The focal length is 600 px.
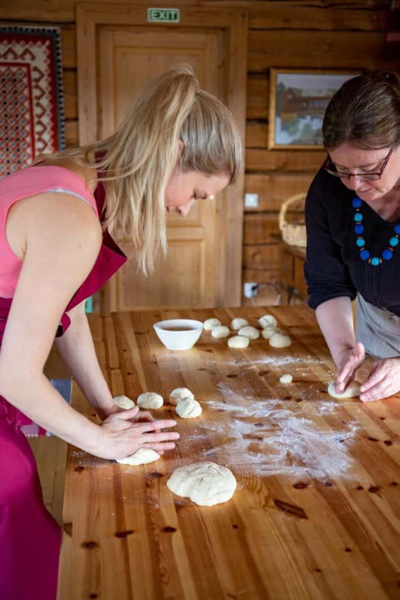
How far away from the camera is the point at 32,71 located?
404cm

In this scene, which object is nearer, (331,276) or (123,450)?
(123,450)

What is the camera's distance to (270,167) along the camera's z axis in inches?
176

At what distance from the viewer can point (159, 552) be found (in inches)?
35.2

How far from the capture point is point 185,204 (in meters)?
1.19

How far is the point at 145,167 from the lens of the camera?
3.53 feet

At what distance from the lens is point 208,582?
2.74 feet

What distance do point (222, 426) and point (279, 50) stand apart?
3.62 m

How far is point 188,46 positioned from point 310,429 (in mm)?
3612

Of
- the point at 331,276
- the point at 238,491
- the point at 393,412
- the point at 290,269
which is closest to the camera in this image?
the point at 238,491

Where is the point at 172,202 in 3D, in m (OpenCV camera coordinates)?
(-0.05, -0.19, 1.17)

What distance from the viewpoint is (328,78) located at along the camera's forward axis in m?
4.33

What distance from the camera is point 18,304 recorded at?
967 millimetres

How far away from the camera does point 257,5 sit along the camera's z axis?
4.17 metres

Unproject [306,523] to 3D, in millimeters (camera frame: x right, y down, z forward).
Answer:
(171, 360, 967)

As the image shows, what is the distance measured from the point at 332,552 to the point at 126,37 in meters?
4.01

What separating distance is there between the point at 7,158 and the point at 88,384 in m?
3.15

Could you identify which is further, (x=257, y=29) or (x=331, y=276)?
(x=257, y=29)

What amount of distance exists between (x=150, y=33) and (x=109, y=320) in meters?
2.83

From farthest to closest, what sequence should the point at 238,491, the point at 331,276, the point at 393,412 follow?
the point at 331,276 > the point at 393,412 > the point at 238,491

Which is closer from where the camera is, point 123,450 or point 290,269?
point 123,450

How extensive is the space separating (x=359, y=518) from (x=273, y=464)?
213 mm

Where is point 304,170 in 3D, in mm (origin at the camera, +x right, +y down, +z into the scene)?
(789, -977, 4520)
